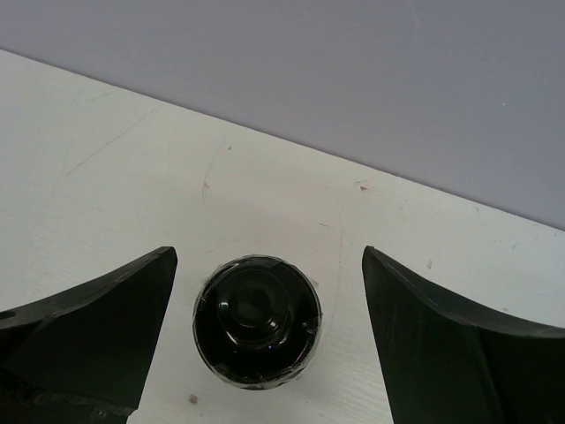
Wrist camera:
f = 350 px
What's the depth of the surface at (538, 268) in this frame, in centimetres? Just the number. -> 27.1
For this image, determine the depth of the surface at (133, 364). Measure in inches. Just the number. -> 4.3
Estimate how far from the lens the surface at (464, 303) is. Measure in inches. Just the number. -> 3.5
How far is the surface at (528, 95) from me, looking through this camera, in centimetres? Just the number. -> 19.1
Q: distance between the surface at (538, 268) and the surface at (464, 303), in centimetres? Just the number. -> 24.2
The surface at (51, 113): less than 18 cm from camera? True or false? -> False
